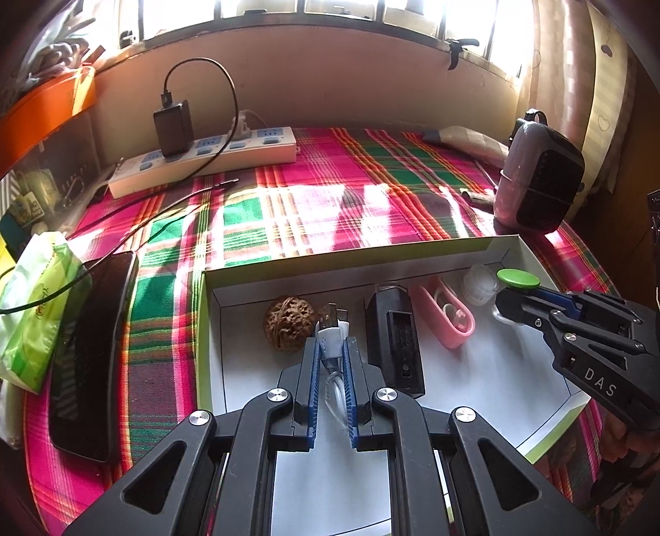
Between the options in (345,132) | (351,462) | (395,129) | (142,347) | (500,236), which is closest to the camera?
(351,462)

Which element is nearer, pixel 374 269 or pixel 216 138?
pixel 374 269

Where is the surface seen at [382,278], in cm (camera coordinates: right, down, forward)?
(3.5, -0.1, 16.7)

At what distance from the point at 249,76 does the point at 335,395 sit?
1.498 feet

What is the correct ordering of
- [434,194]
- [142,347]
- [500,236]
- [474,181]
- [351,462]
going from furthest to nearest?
[474,181] → [434,194] → [500,236] → [142,347] → [351,462]

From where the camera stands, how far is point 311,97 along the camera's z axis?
36.2 centimetres

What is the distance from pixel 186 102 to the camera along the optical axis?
0.717ft

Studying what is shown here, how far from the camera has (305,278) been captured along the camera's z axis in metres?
0.148

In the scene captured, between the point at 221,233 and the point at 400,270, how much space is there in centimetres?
14.4

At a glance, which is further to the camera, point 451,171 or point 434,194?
point 451,171

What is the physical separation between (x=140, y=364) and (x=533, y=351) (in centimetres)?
27.8

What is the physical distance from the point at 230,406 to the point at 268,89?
44.7cm

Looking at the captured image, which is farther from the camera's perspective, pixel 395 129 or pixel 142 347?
pixel 395 129

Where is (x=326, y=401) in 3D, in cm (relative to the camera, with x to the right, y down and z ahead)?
(-0.2, 6.2, 11.9)

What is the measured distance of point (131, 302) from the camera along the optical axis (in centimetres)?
14.6

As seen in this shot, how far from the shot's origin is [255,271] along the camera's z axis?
13.4cm

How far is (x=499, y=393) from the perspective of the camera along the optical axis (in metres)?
0.126

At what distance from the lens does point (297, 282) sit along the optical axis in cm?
14.9

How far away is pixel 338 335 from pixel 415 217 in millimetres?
160

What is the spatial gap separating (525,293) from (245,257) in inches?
7.76

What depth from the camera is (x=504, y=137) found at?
18.93 inches

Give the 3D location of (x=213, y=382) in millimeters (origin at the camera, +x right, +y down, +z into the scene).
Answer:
(-56, 49, 107)

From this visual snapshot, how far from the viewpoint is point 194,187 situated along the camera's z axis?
0.243 m
